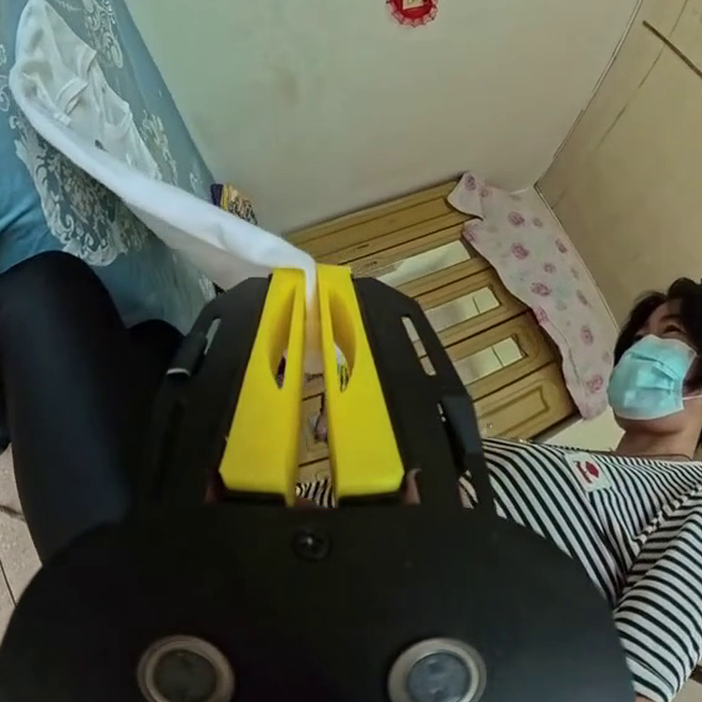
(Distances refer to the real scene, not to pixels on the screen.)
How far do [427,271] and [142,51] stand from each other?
277.1 centimetres

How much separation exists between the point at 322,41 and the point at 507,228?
2.445 m

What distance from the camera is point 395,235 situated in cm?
315.8

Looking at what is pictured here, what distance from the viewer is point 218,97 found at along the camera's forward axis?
158.3 cm

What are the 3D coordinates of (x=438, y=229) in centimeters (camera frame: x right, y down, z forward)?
(86.5, -112.9, 316.1)

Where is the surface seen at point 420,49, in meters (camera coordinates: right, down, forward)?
(0.520, -1.910, 1.690)

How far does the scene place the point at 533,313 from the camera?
2.982m

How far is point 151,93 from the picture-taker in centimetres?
110.4

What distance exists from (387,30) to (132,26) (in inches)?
57.61

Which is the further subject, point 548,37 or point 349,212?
point 349,212

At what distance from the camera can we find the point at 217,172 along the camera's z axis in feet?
7.079

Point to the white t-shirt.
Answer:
[85, 113]

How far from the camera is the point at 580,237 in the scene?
3346 mm

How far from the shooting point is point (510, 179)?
360.9cm

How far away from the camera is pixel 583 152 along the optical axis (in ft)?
9.524

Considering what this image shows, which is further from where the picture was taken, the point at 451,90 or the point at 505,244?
the point at 505,244

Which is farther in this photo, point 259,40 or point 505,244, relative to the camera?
point 505,244

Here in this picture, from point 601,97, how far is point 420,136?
82.63 inches
